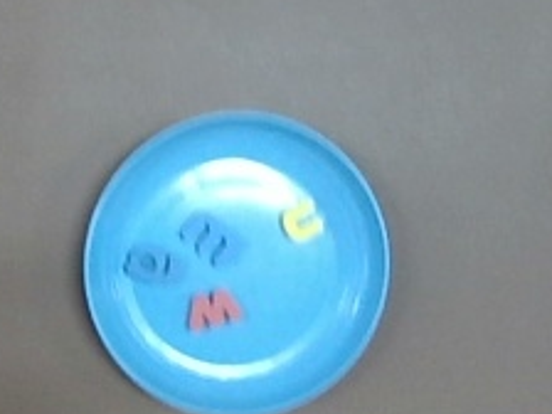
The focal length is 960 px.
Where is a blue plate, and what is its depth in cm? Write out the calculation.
Pixel: (240, 250)
Opposite edges: (85, 266), (388, 266)
Apparent size = 388 - 85 = 303 px
Real size ~ 19.6 cm
Distance = focal length * real size / apparent size = 960 * 19.6 / 303 = 62.1 cm
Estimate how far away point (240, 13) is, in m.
0.614
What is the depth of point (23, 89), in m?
0.615
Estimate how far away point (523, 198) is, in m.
0.638
